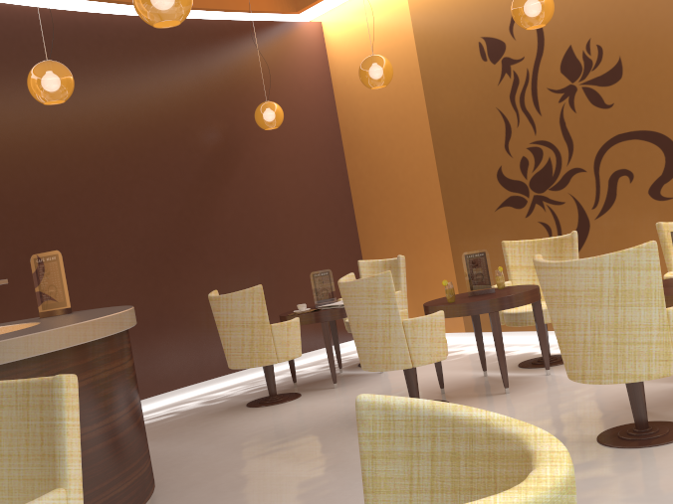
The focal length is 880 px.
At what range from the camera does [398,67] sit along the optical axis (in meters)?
9.26

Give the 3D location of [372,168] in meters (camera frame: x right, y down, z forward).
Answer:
(0.41, -0.94, 9.87)

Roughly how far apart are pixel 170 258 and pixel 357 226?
2435 mm

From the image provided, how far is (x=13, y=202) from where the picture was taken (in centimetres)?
756

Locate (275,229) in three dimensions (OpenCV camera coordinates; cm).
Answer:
(-66, -25, 961)

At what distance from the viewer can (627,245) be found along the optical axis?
7.29m

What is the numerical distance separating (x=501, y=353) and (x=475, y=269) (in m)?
0.74

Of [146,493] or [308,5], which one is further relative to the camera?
[308,5]

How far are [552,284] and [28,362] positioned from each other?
2525 mm

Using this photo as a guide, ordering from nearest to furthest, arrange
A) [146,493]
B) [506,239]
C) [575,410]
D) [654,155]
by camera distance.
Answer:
[146,493], [575,410], [654,155], [506,239]

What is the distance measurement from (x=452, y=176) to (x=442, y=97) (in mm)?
795

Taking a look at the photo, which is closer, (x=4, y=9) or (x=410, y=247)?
(x=4, y=9)

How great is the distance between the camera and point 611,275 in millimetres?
4202

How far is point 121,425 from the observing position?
4524mm

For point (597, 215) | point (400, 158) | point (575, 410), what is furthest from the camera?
point (400, 158)

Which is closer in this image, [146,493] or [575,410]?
[146,493]

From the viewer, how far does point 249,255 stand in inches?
369

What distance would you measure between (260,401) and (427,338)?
2.24 meters

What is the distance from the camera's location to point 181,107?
9.01m

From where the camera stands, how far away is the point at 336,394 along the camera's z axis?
7398 mm

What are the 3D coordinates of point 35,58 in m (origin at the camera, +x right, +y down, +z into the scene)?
(-2.68, -1.73, 7.91)

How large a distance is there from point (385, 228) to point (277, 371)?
1.98 m

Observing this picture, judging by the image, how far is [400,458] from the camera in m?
1.46
